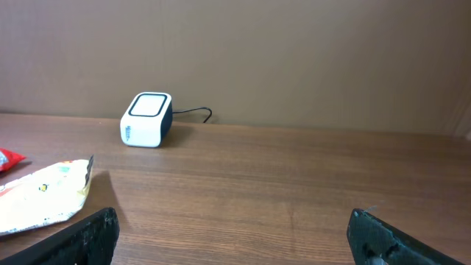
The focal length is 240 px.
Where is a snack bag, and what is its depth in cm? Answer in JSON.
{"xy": [43, 198], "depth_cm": 31.0}
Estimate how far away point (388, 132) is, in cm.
61.3
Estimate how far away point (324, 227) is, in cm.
33.0
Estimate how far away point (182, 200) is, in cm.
37.1
